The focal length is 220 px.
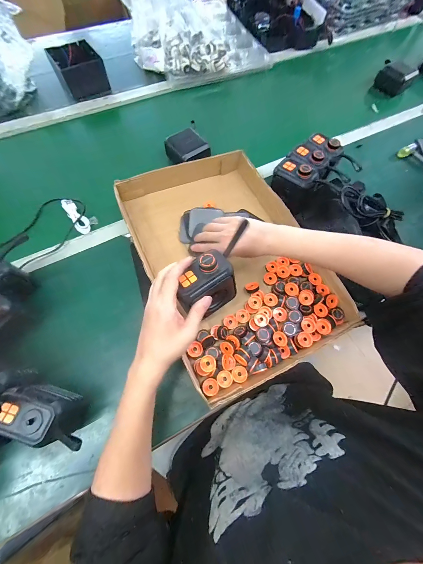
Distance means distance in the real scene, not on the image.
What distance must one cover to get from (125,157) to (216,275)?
0.768m

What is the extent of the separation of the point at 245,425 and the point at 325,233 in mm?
350

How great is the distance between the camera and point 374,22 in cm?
87.6

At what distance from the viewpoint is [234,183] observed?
0.558 m

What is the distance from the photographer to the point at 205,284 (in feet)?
0.993

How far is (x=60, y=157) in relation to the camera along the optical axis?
2.460ft

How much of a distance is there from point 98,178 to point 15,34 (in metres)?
0.357

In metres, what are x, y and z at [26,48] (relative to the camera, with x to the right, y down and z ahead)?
(-0.478, -0.603, 0.581)

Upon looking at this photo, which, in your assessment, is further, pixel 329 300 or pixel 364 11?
pixel 364 11

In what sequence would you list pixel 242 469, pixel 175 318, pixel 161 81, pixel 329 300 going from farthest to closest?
pixel 161 81 > pixel 329 300 > pixel 242 469 > pixel 175 318

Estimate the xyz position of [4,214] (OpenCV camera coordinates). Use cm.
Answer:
(-69.9, -22.8, 75.8)

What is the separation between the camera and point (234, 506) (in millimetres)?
255

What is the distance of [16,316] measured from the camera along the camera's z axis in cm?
36.0

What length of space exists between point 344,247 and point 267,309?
0.538 ft

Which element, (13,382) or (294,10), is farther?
(294,10)

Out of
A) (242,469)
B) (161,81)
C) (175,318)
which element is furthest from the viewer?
(161,81)

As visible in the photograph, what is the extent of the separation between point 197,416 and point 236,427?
3.51 inches

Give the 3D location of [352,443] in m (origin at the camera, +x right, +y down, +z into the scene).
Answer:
(0.157, 0.179, 0.249)

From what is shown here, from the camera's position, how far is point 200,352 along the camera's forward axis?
0.386 m

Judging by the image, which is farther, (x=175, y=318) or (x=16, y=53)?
(x=16, y=53)

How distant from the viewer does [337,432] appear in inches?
10.82

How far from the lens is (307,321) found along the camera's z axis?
41.1 cm

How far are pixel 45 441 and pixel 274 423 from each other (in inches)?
12.51
